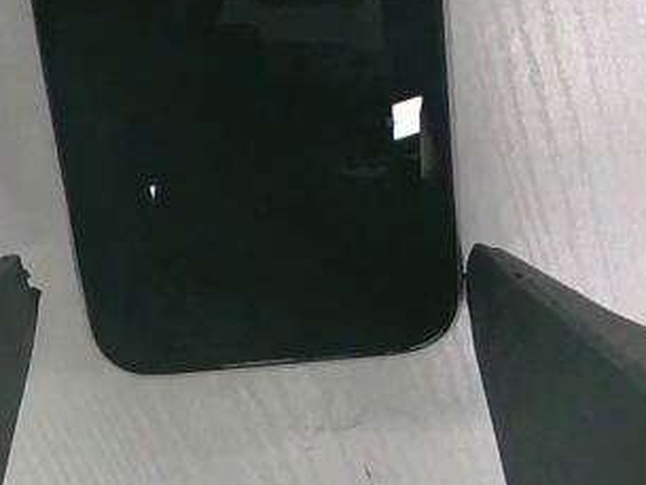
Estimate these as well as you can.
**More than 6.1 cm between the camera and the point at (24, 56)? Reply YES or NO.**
YES

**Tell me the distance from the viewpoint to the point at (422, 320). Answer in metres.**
I'd estimate 0.16 m.

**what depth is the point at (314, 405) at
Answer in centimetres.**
Close to 18 cm.

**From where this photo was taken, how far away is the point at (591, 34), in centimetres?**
Looks like 15 cm.

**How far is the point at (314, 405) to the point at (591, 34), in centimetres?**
About 9 cm.

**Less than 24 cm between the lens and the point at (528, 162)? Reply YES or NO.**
YES

